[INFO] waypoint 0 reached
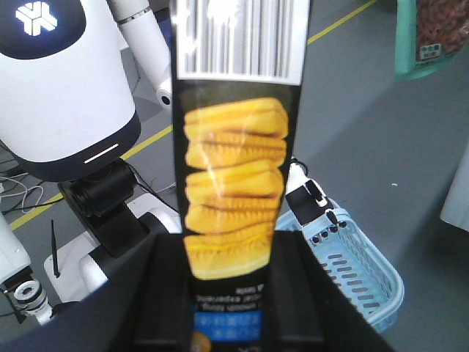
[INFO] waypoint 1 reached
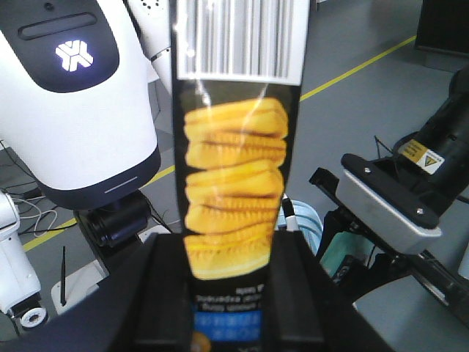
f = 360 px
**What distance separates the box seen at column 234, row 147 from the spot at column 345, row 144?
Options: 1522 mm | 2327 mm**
2327 mm

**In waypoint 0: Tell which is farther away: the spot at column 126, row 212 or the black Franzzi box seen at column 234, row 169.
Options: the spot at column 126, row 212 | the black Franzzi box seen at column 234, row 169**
the spot at column 126, row 212

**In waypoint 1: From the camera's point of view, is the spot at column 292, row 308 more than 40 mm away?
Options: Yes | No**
Yes

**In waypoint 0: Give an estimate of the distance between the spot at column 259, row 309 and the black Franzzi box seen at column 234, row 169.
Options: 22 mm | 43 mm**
43 mm

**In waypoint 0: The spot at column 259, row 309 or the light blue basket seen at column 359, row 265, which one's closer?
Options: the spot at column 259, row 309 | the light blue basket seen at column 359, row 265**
the spot at column 259, row 309

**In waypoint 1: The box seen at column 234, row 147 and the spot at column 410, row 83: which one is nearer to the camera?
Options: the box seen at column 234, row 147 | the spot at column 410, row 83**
the box seen at column 234, row 147

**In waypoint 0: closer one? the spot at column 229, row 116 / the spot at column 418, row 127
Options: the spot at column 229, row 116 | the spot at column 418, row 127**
the spot at column 229, row 116

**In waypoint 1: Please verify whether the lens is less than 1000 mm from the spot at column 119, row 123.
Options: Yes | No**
Yes

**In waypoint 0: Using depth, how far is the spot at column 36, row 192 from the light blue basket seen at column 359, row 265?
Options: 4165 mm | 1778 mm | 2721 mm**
1778 mm

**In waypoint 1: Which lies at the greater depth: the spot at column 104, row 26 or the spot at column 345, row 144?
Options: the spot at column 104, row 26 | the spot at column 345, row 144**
the spot at column 345, row 144

